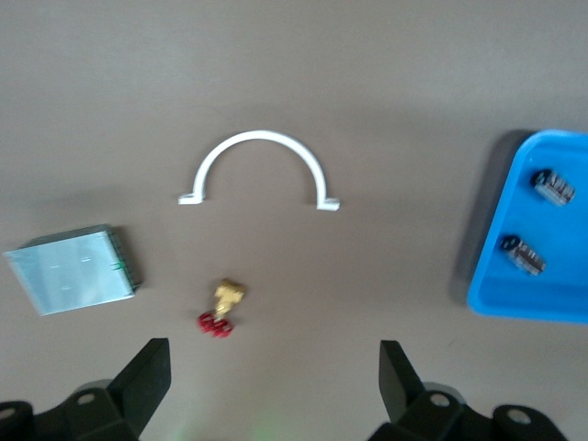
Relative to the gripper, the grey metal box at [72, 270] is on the left.
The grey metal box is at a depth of 45.5 centimetres.
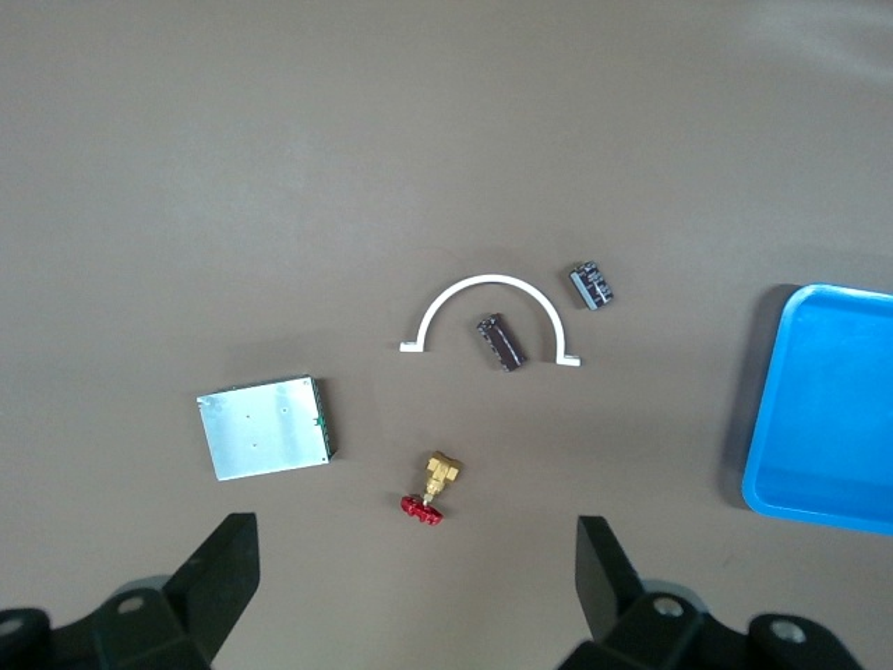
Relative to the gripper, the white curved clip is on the right.
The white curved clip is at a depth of 59.1 centimetres.
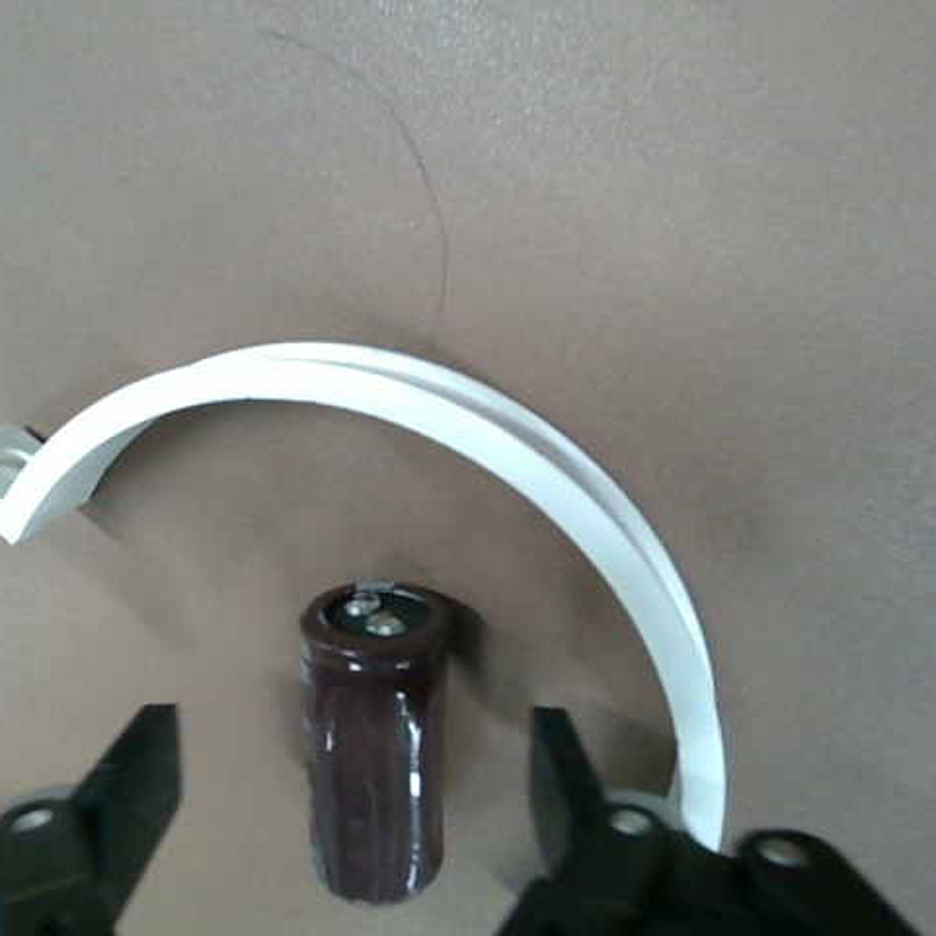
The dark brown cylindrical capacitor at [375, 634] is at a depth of 14.7 centimetres.
